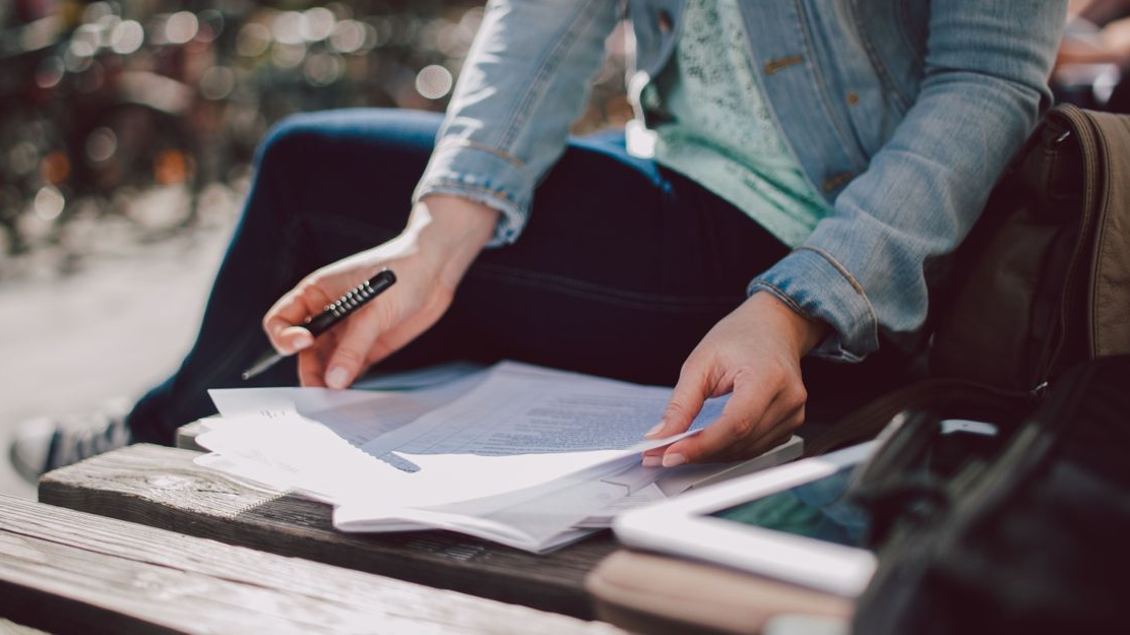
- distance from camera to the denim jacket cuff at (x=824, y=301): 37.5in
